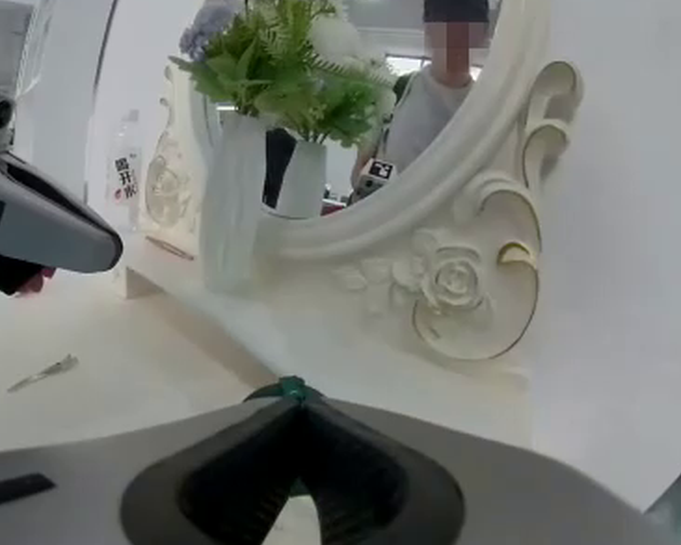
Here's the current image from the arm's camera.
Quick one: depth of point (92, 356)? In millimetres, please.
261mm.
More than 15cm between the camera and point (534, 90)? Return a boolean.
True
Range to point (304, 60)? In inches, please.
8.9in.
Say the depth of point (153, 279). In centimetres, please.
31.6cm.
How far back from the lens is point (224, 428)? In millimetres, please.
80mm.
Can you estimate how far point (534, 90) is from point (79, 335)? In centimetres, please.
58.7cm.
